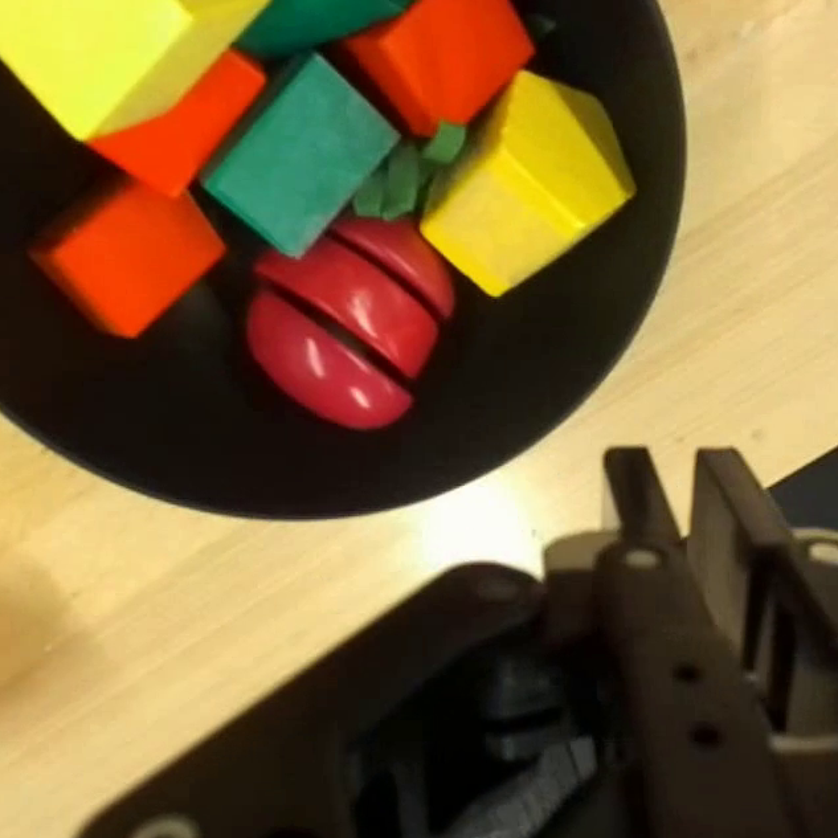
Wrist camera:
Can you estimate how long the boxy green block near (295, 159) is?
approximately 3.8 cm
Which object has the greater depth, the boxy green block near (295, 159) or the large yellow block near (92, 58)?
the boxy green block
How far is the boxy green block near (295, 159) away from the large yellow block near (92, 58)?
approximately 5.5 cm
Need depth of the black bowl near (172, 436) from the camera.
approximately 23.7 cm
